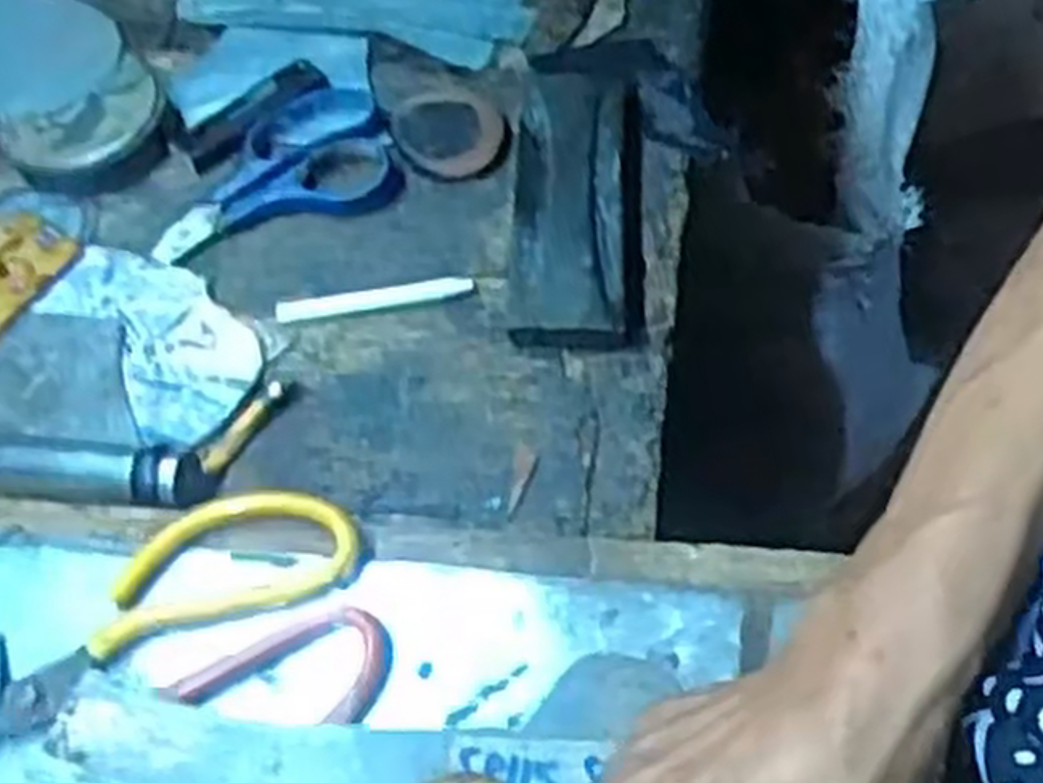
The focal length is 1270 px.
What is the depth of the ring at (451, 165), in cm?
61.9
